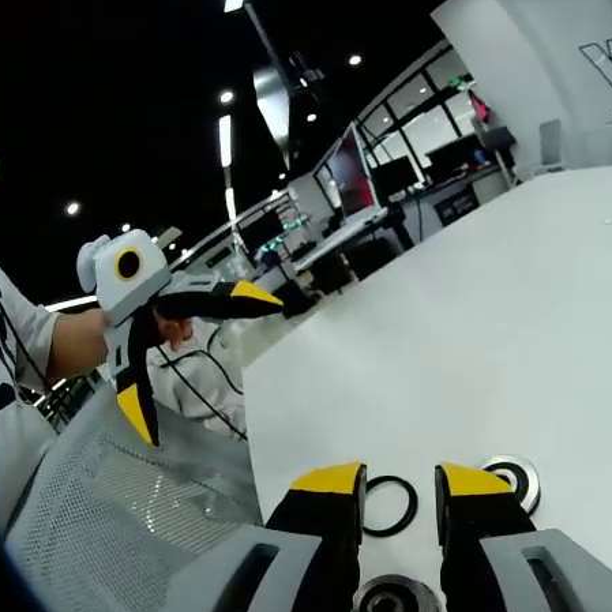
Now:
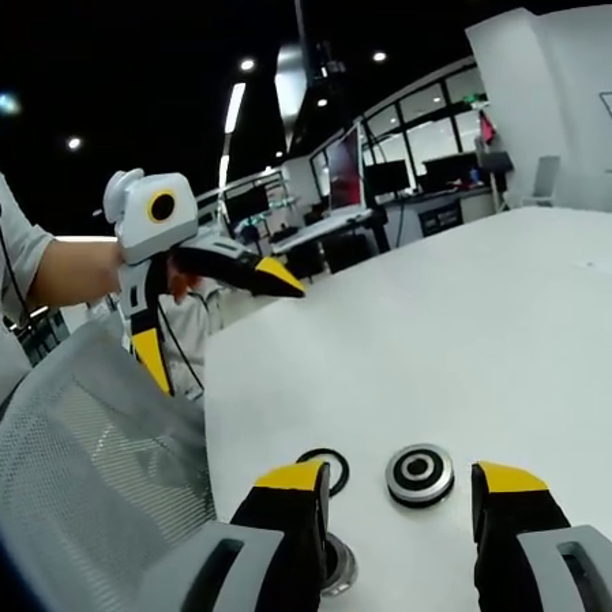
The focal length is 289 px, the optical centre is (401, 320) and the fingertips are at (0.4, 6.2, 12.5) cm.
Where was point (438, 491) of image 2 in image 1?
[526, 509]
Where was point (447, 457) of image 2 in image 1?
[531, 468]
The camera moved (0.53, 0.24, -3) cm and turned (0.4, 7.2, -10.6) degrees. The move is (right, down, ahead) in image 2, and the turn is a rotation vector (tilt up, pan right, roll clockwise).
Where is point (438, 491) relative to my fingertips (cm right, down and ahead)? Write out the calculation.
Match in image 1: (526, 509)
Lens distortion: too large to triangulate
Depth by eye ≈ 14.3 cm
Right of the camera ≈ 2.2 cm
Down from the camera ≈ 9.7 cm
From the fingertips = (right, down, depth) - fingertips = (2.2, 9.7, 14.3) - (0.4, 6.2, 12.5) = (1.8, 3.5, 1.8) cm
Would closing now pinch that exact spot? no
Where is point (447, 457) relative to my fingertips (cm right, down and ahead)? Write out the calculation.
Match in image 1: (531, 468)
Lens distortion: too large to triangulate
Depth by eye ≈ 16.2 cm
Right of the camera ≈ 2.9 cm
Down from the camera ≈ 8.4 cm
From the fingertips = (right, down, depth) - fingertips = (2.9, 8.4, 16.2) - (0.4, 6.2, 12.5) = (2.5, 2.2, 3.7) cm
Would closing now pinch that exact spot? no
